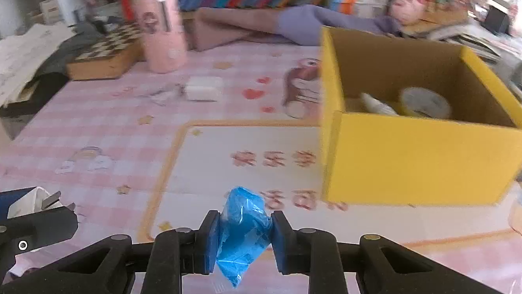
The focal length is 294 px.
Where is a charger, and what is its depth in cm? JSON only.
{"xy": [31, 201], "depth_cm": 12.8}
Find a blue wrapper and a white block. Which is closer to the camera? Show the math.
Blue wrapper: pixel (242, 232), depth ≈ 12.9 cm
White block: pixel (202, 89), depth ≈ 45.8 cm
Depths: 12.9 < 45.8
Closer: blue wrapper
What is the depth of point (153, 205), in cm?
32.3
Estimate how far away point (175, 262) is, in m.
0.075
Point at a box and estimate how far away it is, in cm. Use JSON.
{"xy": [422, 154], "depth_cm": 23.7}
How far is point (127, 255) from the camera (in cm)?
8.3
